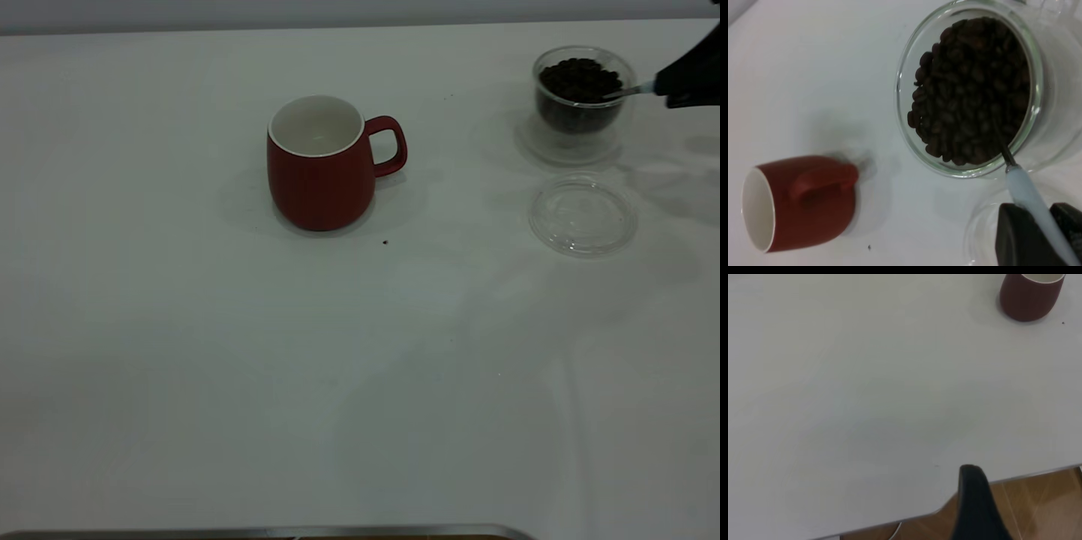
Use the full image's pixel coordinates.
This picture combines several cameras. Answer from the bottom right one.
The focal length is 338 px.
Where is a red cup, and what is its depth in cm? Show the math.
Position in the image: (1031, 295)
Endpoints: (999, 298), (1057, 298)
Size in the image = 1057 - 999 = 58 px
Real size ~ 9.4 cm
Depth = focal length * real size / size in the image = 338 * 9.4 / 58 = 54.8 cm
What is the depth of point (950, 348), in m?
0.574
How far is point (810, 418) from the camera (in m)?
0.518
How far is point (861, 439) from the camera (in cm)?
50.4
